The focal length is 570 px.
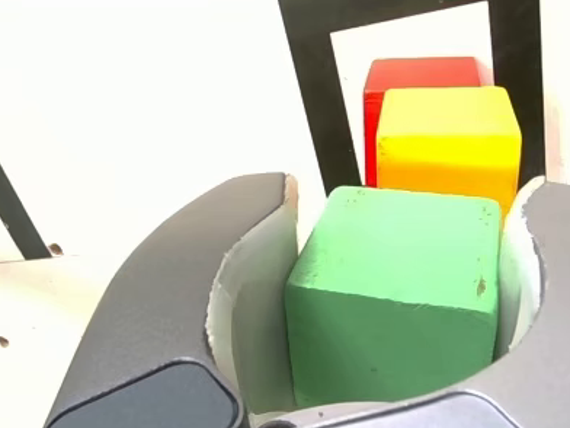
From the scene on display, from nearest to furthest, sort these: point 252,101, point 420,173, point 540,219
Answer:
point 540,219, point 420,173, point 252,101

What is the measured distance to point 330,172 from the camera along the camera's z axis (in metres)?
0.263

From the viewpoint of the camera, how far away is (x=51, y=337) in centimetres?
36.8

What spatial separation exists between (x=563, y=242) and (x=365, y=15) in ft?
0.546

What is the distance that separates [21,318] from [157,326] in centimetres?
32.8

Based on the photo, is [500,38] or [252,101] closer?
[500,38]

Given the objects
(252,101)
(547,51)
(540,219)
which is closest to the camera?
(540,219)

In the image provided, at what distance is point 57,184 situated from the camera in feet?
0.991

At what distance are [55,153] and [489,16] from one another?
214 mm

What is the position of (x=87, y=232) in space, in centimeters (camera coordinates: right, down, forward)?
(-10.9, 1.0, 31.5)

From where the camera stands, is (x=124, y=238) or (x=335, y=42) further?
(x=124, y=238)

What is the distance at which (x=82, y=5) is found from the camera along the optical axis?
0.249 meters

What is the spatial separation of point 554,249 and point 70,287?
0.312 meters

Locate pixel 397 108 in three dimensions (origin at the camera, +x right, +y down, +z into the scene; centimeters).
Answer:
(3.5, -3.2, 17.5)

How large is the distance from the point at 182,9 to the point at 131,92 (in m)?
0.048

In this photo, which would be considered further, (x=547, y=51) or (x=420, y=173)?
(x=547, y=51)

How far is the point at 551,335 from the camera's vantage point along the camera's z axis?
0.066m

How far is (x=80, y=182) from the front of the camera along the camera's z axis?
0.978 ft

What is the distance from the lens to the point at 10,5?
0.256 m

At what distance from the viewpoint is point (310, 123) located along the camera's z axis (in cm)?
25.3

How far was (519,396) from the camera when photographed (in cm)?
6.0

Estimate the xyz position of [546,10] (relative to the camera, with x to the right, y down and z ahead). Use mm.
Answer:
(97, -75, 210)

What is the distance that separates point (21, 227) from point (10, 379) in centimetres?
14.2
